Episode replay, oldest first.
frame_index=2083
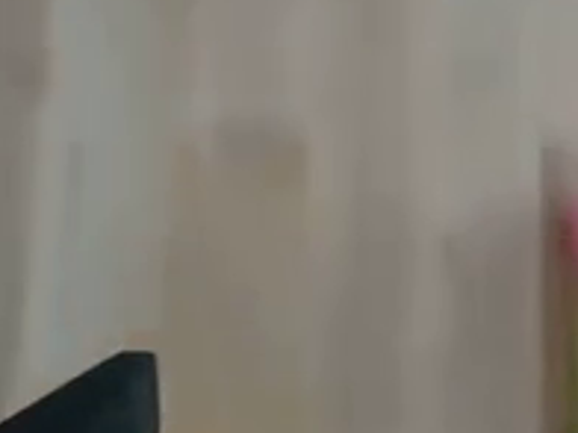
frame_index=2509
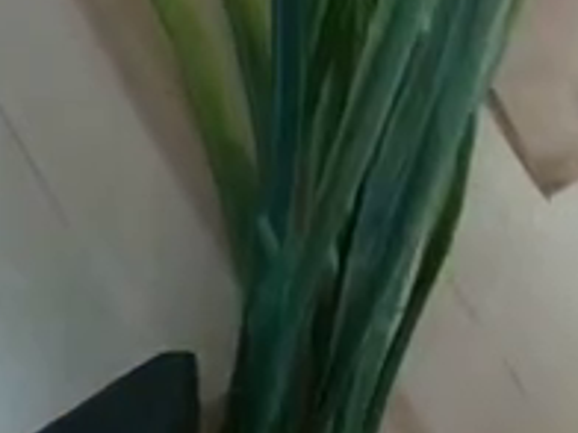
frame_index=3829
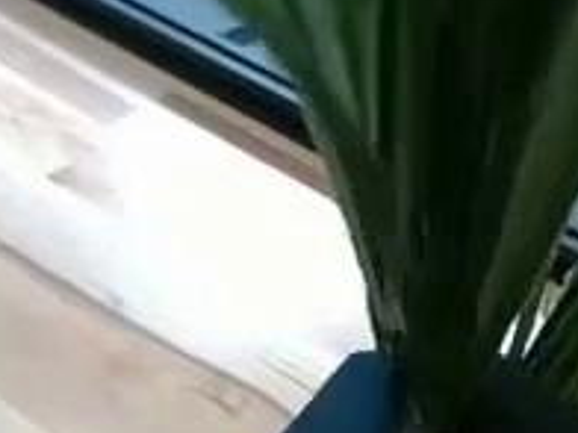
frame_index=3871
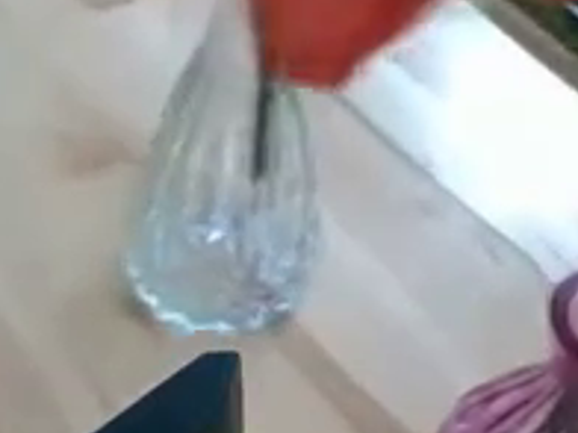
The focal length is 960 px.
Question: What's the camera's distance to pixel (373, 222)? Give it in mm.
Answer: Around 388 mm.

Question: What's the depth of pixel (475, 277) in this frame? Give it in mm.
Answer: Around 374 mm.

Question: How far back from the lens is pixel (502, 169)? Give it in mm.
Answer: Around 421 mm.

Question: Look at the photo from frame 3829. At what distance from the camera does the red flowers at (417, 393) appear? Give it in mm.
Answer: Around 98 mm.

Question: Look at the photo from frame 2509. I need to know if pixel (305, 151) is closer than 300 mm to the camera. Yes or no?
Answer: Yes.

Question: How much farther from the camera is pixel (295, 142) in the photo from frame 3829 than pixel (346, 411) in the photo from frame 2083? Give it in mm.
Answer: 113 mm.

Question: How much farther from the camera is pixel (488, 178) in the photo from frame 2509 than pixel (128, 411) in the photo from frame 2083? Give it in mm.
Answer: 40 mm.

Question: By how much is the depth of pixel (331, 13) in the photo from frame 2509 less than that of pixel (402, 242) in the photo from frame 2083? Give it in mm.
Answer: 209 mm.

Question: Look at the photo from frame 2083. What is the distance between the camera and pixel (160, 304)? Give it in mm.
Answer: Around 315 mm.

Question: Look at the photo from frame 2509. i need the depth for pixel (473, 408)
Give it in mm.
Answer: Around 125 mm.

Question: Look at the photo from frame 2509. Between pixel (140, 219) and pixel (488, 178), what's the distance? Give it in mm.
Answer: Around 48 mm.

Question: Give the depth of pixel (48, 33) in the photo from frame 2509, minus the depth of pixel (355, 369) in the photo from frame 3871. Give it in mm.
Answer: -205 mm.

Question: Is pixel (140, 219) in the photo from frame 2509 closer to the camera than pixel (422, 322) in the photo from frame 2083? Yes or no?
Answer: Yes.

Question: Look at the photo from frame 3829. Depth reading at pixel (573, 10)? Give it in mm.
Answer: Around 75 mm.

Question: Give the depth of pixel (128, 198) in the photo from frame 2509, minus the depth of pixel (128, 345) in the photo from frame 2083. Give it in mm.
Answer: -184 mm.

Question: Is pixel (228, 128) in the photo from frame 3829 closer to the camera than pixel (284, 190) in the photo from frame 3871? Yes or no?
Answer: No.

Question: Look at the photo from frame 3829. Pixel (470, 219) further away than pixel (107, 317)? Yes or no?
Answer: No.

